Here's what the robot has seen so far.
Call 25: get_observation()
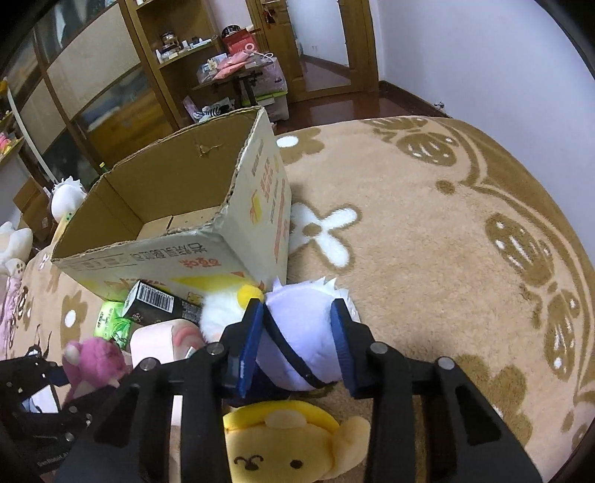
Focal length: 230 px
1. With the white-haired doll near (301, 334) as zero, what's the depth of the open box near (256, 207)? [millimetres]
34 millimeters
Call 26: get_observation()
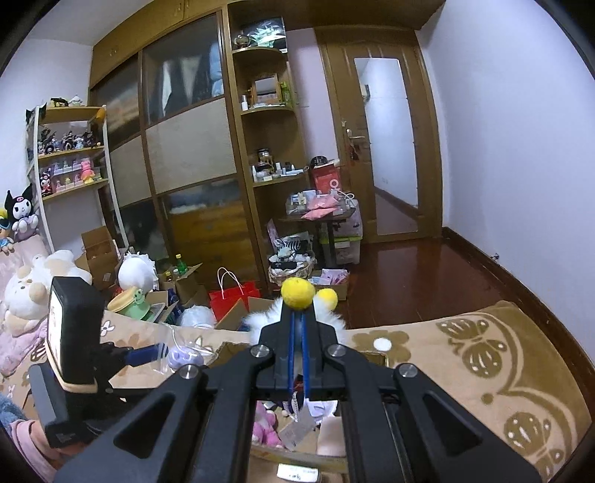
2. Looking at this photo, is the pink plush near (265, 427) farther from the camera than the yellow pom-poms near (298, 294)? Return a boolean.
True
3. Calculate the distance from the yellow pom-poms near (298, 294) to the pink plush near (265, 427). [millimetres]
250 millimeters
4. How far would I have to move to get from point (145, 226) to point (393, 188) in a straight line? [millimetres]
2067 millimeters
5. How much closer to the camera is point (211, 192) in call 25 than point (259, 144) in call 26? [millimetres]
1115 millimeters
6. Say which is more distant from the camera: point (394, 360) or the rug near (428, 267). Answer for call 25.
The rug near (428, 267)
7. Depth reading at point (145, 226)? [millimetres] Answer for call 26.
1538 millimeters
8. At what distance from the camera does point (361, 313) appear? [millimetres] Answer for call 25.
158 millimeters
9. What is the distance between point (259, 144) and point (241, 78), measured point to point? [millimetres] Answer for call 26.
467 millimeters
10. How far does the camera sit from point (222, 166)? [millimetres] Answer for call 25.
223 millimeters
